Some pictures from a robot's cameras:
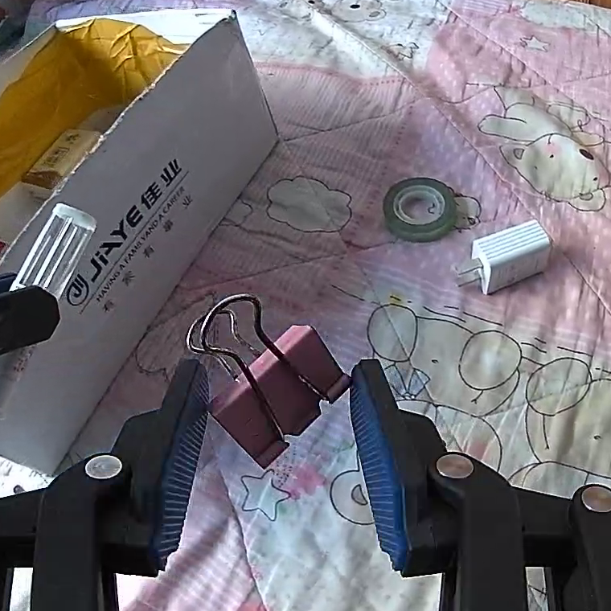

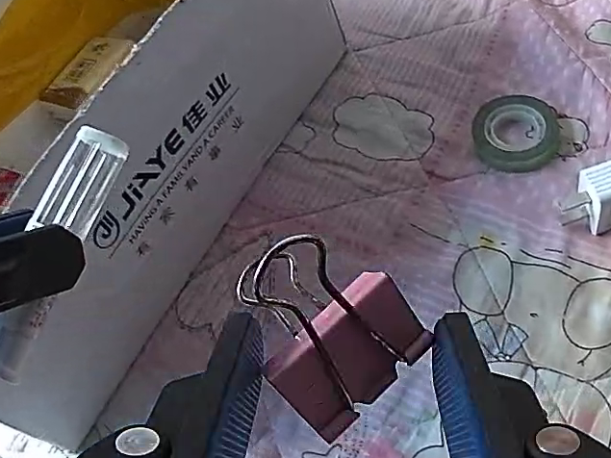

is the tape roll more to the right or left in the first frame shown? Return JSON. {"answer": "right"}
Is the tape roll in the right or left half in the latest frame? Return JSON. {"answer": "right"}
